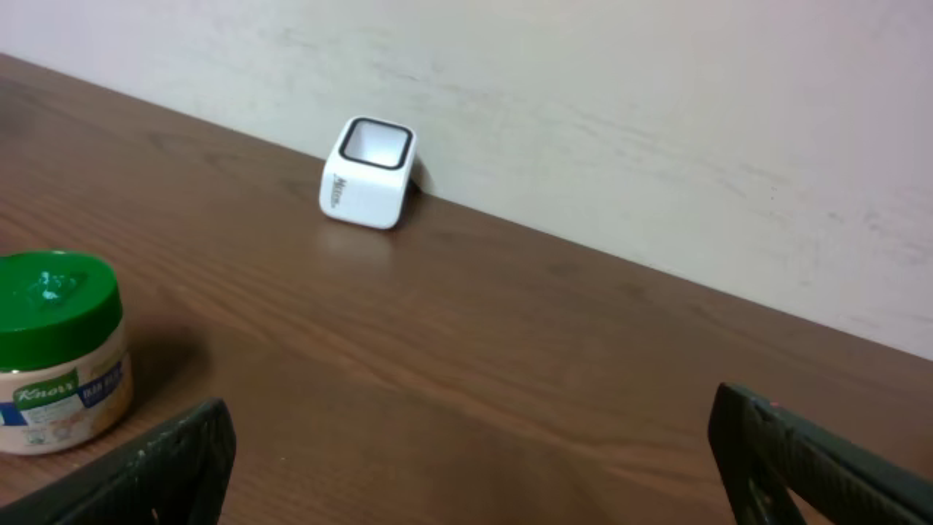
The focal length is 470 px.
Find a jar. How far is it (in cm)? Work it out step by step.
Position in the image: (66, 378)
Edges: (66, 253), (66, 446)
Span in the image = 446 − 253 = 193 px
Real span ≈ 9.6 cm
Depth = focal length × real span / span in the image = 470 × 9.6 / 193 = 23.4 cm
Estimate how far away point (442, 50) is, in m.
0.560
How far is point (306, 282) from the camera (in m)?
0.405
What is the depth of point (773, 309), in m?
0.580
